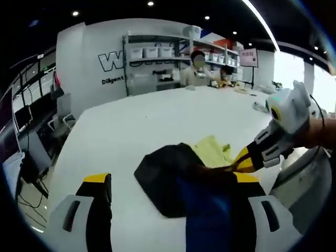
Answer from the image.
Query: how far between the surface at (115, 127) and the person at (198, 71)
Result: Around 138.4 centimetres, point to point.
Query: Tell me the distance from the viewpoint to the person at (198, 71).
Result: Approximately 141.4 centimetres.
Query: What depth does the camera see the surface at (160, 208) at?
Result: It's about 17.1 centimetres away.
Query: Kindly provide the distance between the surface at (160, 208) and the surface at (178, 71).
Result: About 284.6 centimetres, straight-line.
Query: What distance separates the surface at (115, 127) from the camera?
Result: I'd say 48.6 centimetres.
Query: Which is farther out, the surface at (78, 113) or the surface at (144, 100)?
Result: The surface at (78, 113) lies farther out.
